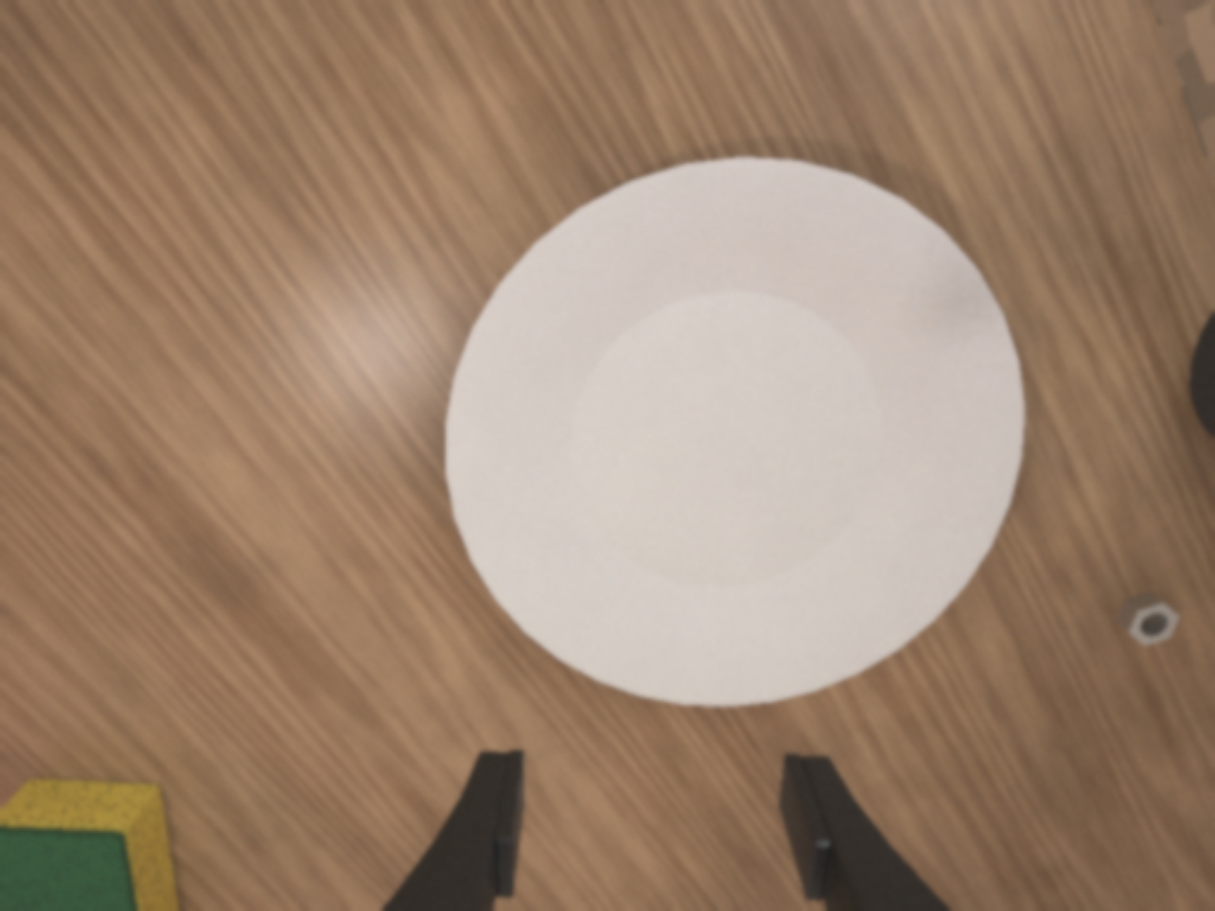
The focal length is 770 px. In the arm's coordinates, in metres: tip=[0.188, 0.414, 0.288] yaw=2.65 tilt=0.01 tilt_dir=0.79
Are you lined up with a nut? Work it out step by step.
Nut: at (1152, 625)
Spot straight below the gripper: (621, 414)
Error right in the picture ≈ 0.246 m
Error up in the picture ≈ -0.096 m
Picture right, in the arm's axes = (cos(yaw), sin(yaw)) = (cos(2.65), sin(2.65)) = (-0.882, 0.472)
Picture up, in the arm's axes = (-sin(yaw), cos(yaw)) = (-0.472, -0.882)
Move = error right * picture right + error up * picture up = 0.246 * (-0.882, 0.472) + (-0.096) * (-0.472, -0.882) = (-0.172, 0.201) m
Goal = tip + move = (0.188, 0.414) + (-0.172, 0.201) = (0.016, 0.615) m
Length of the move = sqrt((-0.172)^2 + 0.201^2) = 0.265 m
Lined up (within 0.02 m)? 0.265 >= 0.02, so no
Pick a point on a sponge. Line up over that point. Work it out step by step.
Sponge: at (84, 848)
Spot straight below the gripper: (621, 414)
Error right in the picture ≈ -0.238 m
Error up in the picture ≈ -0.199 m
Picture right, in the arm's axes = (cos(yaw), sin(yaw)) = (cos(2.65), sin(2.65)) = (-0.882, 0.472)
Picture up, in the arm's axes = (-sin(yaw), cos(yaw)) = (-0.472, -0.882)
Move = error right * picture right + error up * picture up = -0.238 * (-0.882, 0.472) + (-0.199) * (-0.472, -0.882) = (0.304, 0.063) m
Goal = tip + move = (0.188, 0.414) + (0.304, 0.063) = (0.492, 0.477) m
Length of the move = sqrt(0.304^2 + 0.063^2) = 0.310 m
Already lined up (within 0.02 m)? 0.310 >= 0.02, so no
